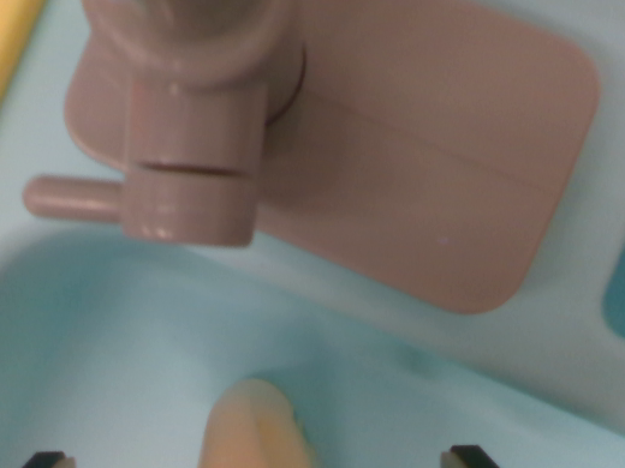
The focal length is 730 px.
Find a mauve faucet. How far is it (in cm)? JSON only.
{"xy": [194, 58], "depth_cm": 8.3}
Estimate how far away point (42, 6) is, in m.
0.140
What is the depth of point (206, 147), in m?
0.090
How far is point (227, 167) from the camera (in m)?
0.092
